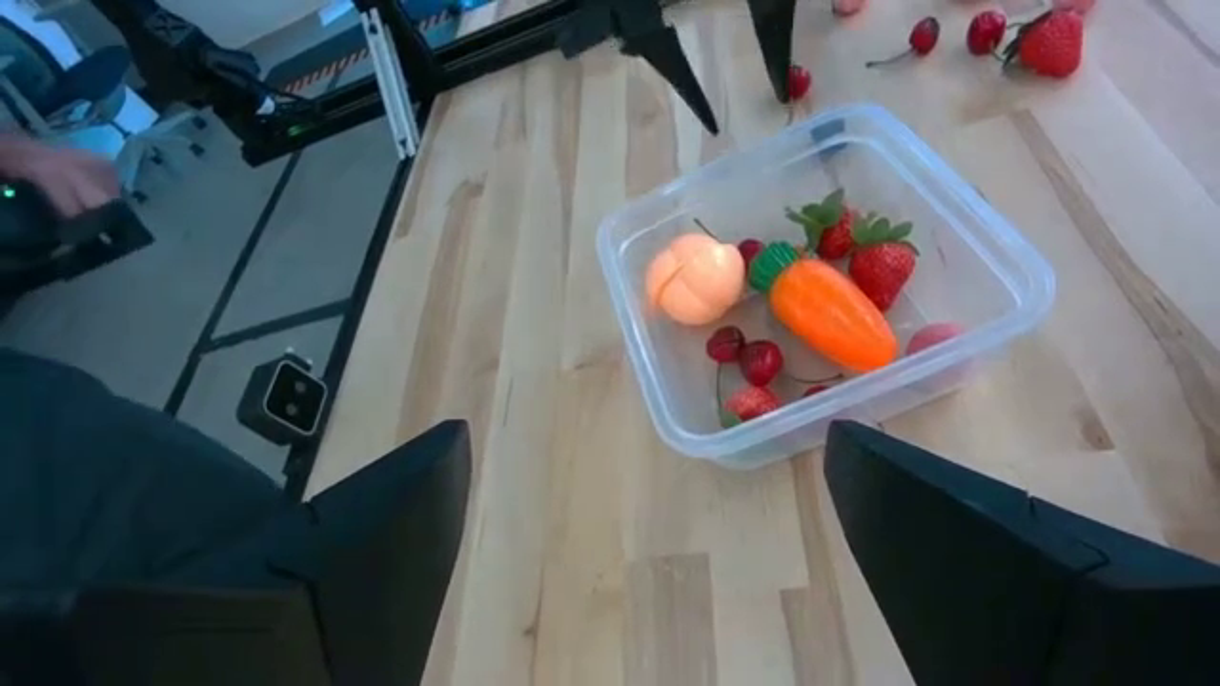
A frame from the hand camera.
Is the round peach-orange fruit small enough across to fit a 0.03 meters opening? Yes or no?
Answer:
No
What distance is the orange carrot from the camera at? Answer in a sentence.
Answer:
Looking through the camera, the orange carrot is about 0.300 meters away.
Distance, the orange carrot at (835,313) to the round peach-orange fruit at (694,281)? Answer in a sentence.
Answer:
The straight-line distance between the orange carrot and the round peach-orange fruit is 0.076 meters.
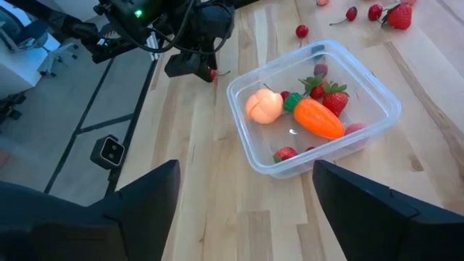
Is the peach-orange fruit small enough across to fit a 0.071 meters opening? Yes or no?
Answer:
Yes
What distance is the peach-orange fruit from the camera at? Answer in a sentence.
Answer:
Looking through the camera, the peach-orange fruit is about 0.336 meters away.
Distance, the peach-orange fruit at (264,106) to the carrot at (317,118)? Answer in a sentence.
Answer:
The straight-line distance between the peach-orange fruit and the carrot is 0.074 meters.
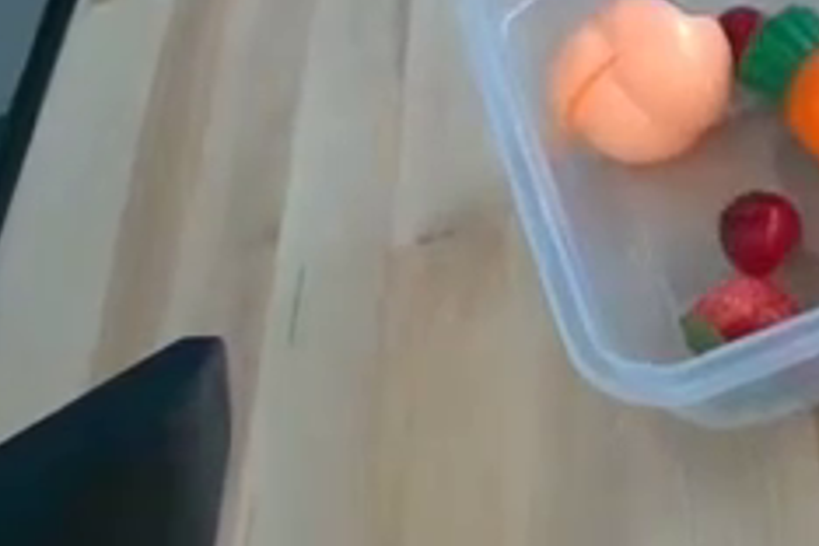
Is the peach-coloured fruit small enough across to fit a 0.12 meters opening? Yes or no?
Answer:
Yes
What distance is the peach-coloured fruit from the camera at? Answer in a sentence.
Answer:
Looking through the camera, the peach-coloured fruit is about 0.337 meters away.
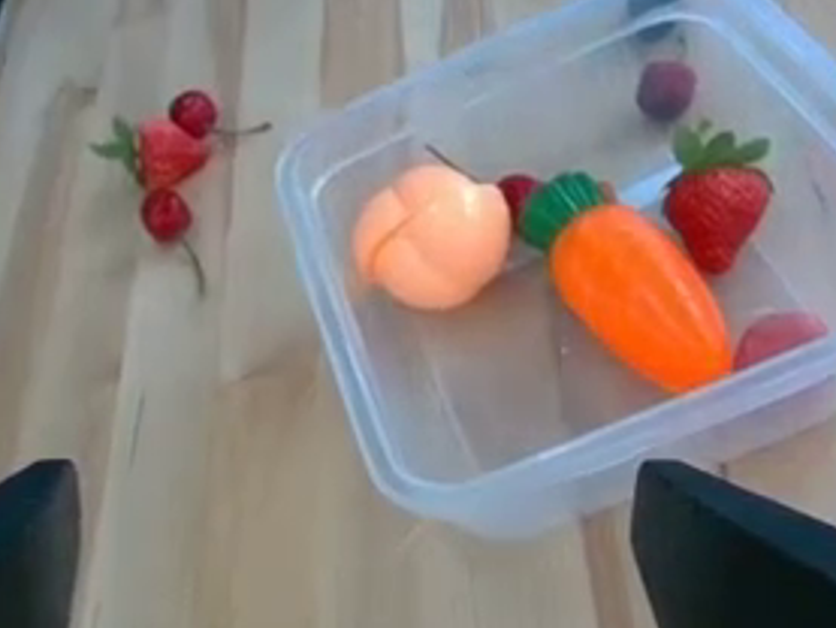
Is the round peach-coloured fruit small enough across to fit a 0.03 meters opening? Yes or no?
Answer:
No
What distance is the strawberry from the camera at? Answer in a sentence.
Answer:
Looking through the camera, the strawberry is about 0.317 meters away.
